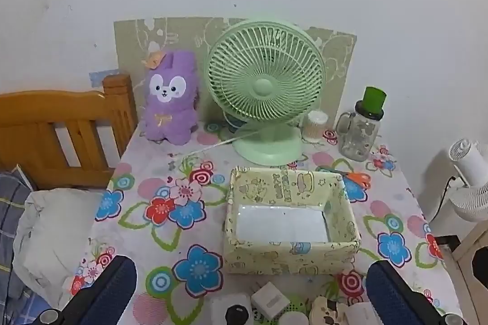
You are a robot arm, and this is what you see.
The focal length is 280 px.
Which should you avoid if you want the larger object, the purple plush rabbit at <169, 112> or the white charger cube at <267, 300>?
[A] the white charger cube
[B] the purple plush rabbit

[A] the white charger cube

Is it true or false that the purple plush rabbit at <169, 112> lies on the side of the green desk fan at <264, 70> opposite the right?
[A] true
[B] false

[A] true

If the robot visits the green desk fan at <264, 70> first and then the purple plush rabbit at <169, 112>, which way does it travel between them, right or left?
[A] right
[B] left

[B] left

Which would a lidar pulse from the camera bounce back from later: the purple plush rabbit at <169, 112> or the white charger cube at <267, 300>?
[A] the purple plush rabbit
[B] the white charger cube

[A] the purple plush rabbit

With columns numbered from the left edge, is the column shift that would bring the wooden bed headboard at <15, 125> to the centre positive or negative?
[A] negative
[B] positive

[B] positive

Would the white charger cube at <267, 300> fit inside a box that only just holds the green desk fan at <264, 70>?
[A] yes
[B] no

[A] yes

